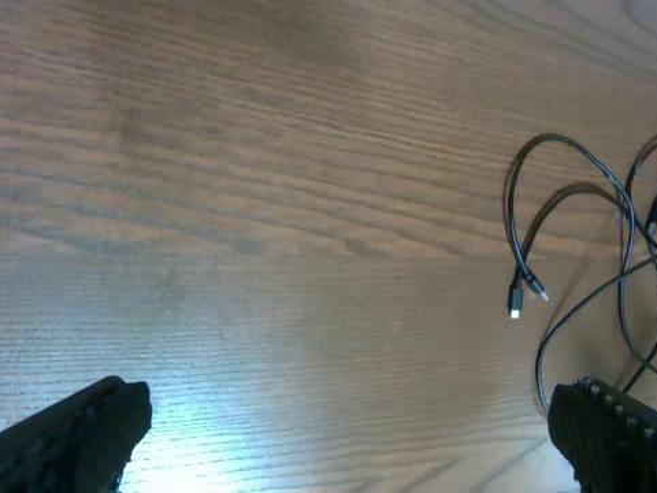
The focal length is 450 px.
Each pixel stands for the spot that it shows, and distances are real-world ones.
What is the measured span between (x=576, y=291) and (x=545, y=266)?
0.054 m

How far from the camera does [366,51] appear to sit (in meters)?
0.320

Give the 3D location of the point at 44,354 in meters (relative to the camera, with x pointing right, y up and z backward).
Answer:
(-0.161, -0.061, -0.259)

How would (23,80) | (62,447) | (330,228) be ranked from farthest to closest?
(330,228), (23,80), (62,447)

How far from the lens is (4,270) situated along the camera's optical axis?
0.248m

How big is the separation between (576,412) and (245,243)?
23.9 cm

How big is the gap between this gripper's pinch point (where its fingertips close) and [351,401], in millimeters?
260

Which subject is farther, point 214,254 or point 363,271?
point 363,271

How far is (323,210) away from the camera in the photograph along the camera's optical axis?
318 mm

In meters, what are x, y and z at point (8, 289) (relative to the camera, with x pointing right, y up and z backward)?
(-0.174, -0.024, -0.250)

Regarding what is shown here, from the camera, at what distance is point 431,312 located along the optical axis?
363 mm

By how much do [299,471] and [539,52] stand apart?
1.326 feet

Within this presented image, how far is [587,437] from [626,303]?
471mm

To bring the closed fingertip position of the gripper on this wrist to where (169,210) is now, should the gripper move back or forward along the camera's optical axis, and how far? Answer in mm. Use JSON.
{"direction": "forward", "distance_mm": 183}

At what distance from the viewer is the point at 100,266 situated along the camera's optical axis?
0.266 m

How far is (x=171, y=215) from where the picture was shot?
27.9cm

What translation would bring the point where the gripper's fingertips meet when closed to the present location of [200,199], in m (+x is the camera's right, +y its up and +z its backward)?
(-0.084, 0.064, -0.190)

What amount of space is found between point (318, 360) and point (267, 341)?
4.2cm

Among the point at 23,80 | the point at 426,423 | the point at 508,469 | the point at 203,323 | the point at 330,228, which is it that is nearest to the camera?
the point at 23,80

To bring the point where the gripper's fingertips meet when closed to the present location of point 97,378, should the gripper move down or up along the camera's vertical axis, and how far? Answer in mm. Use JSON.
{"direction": "down", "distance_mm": 45}

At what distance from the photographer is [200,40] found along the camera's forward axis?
10.89 inches

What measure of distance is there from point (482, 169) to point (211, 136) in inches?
8.74

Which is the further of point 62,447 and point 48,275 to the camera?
point 48,275

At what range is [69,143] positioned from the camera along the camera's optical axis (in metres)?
0.255

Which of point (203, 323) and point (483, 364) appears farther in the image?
point (483, 364)

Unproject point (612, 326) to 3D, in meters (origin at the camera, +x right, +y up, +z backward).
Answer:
(0.304, -0.086, -0.458)

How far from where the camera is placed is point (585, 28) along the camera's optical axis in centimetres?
40.7
